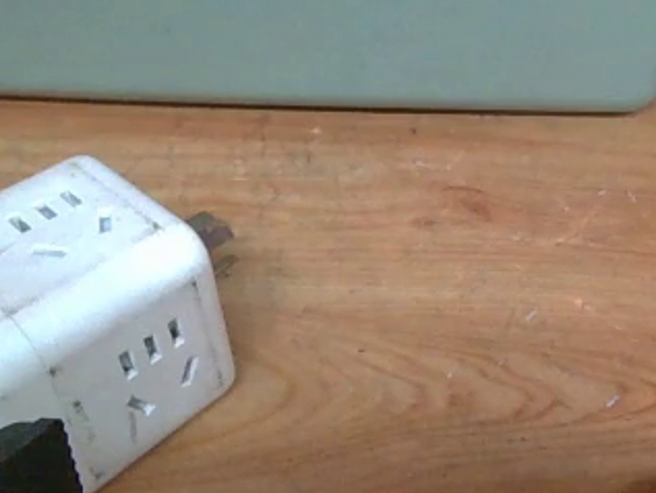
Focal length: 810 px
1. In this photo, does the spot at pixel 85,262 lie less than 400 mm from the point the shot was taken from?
Yep
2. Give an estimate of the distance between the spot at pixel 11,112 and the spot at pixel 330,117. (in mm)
130 mm
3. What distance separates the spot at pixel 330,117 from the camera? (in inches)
12.9 in
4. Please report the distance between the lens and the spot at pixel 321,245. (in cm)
26.9 cm
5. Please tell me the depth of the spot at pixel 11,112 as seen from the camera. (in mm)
346 mm
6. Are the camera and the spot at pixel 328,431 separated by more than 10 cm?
Yep
